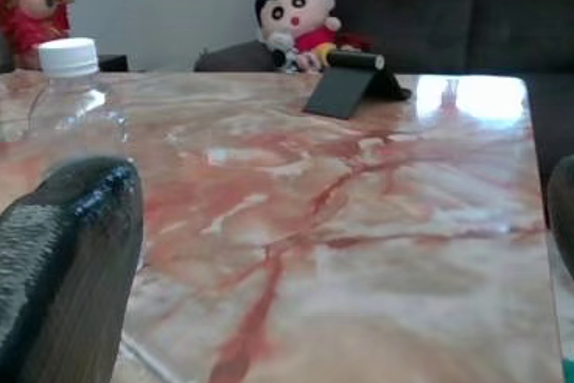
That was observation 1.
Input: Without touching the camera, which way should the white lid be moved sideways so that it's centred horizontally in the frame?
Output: right
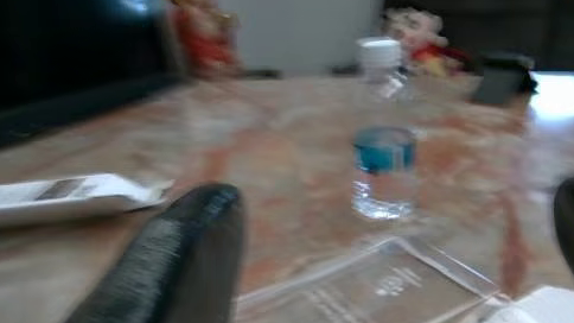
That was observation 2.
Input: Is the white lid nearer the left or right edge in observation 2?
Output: right
